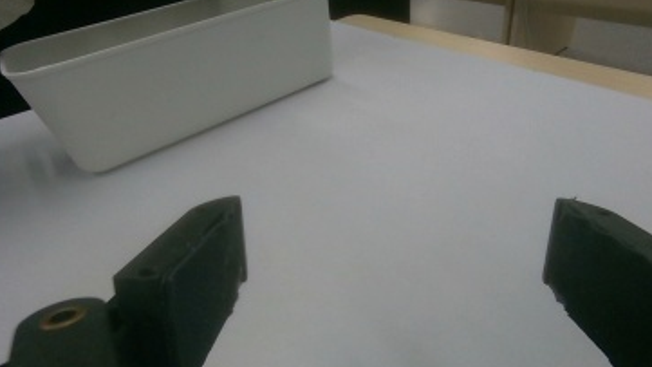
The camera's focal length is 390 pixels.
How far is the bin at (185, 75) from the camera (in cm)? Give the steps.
Real size ≈ 26.0 cm
Edges: (36, 114), (329, 37)
Size in pixels = √((329 - 36)² + (114 - 37)²) = 303 px
Depth = focal length · real size / size in pixels = 390 · 26.0 / 303 = 33.5 cm
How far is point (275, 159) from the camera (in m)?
0.328
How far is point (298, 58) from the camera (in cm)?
39.5
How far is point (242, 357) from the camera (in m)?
0.196
